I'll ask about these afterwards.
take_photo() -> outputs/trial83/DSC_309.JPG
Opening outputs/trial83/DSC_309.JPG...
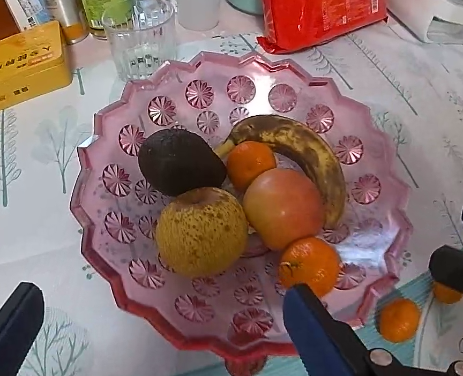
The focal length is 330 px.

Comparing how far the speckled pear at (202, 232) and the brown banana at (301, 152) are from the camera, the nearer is the speckled pear.
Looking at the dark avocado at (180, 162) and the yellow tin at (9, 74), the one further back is the yellow tin.
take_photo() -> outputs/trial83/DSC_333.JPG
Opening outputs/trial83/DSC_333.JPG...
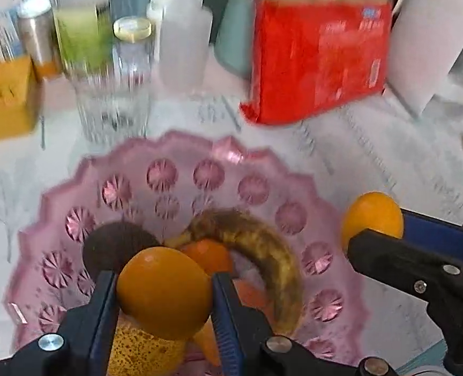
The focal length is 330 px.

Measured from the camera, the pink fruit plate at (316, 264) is 28.0 cm away.
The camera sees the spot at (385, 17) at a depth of 41.4 cm.
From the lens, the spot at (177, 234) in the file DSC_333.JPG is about 29.8 cm away.
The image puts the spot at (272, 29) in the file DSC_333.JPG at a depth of 32.9 cm.
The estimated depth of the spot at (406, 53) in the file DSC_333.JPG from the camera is 49.8 cm.
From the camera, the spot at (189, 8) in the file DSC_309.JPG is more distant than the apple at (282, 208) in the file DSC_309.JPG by 17.0 cm.
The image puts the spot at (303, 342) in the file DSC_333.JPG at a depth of 24.8 cm.
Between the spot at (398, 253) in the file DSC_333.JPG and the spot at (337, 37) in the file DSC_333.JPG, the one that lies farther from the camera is the spot at (337, 37) in the file DSC_333.JPG.
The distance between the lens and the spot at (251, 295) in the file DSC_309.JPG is 24.5 cm.
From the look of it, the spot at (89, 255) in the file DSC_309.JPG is 20.2 cm from the camera.
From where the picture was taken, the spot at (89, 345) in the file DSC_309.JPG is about 23.3 cm away.
